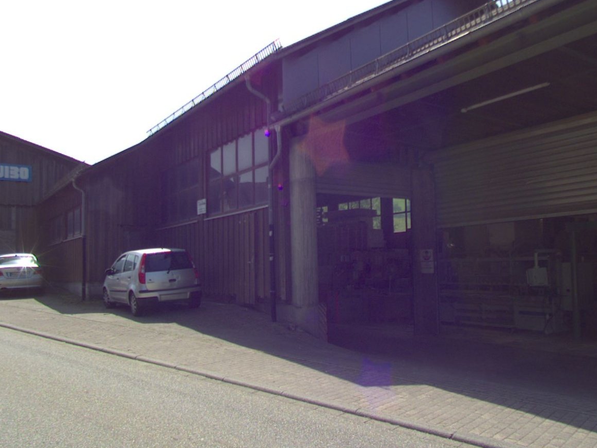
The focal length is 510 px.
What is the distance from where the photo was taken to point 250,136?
12432 millimetres

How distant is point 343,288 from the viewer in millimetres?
17515

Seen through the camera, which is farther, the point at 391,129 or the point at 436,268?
the point at 436,268

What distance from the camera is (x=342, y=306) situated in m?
16.9

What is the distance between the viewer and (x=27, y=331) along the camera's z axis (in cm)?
1059

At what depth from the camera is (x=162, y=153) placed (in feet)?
56.6

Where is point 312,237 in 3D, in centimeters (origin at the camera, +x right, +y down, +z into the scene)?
(28, 28, 1071)

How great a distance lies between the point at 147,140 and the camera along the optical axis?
16.3 metres

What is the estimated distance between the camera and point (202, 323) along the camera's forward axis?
36.4 feet

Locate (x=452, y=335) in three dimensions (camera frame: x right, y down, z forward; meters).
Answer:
(4.20, 2.95, 14.00)

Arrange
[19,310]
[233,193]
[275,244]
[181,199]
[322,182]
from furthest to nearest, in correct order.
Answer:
1. [181,199]
2. [19,310]
3. [233,193]
4. [322,182]
5. [275,244]

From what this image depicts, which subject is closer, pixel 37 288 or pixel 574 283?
pixel 574 283

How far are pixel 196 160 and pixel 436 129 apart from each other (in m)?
7.04

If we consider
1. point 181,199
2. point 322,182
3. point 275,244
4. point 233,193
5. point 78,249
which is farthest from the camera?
point 78,249

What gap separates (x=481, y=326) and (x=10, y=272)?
1540 centimetres

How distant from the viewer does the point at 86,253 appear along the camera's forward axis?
1639cm

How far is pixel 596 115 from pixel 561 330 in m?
5.69

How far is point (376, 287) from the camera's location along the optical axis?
59.9ft

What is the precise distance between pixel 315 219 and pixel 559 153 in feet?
17.4

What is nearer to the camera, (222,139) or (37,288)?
(222,139)

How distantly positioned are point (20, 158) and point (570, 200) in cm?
2153

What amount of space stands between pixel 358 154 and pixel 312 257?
10.3 ft

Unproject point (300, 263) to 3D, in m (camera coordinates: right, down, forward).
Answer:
(0.04, 0.80, 10.73)
